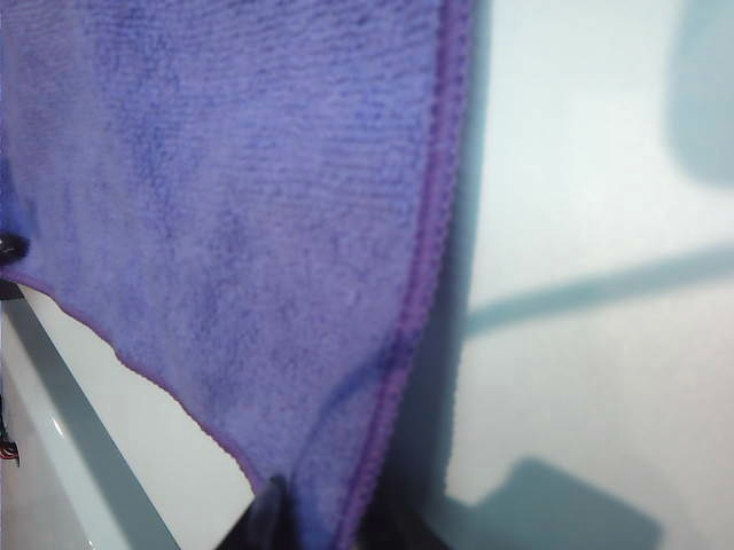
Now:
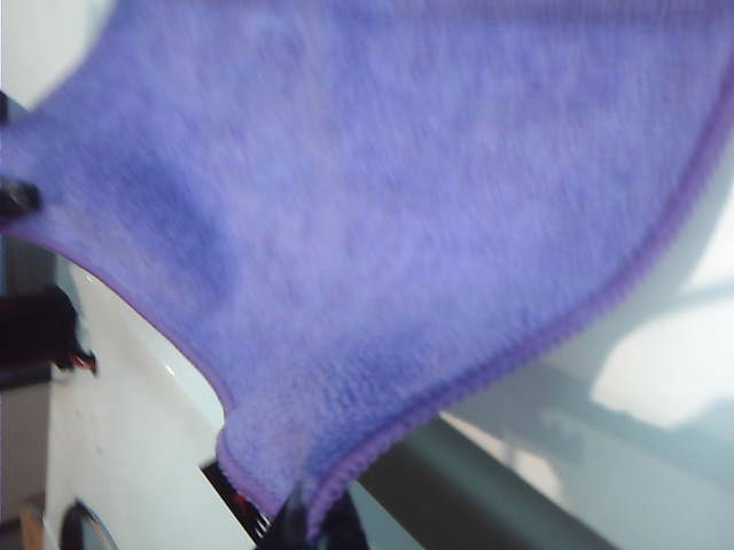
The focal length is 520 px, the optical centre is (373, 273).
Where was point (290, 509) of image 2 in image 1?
on the gripper
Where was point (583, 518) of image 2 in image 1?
out of view
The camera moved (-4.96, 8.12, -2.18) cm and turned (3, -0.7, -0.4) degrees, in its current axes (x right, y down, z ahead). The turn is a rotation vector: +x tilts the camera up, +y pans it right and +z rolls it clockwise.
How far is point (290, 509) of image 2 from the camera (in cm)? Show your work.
Match in image 1: it moves with the camera, so can't triangulate
Estimated depth ≈ 8.4 cm
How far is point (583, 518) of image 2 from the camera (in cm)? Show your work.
Match in image 1: out of view, so can't triangulate
Estimated depth ≈ 13.8 cm
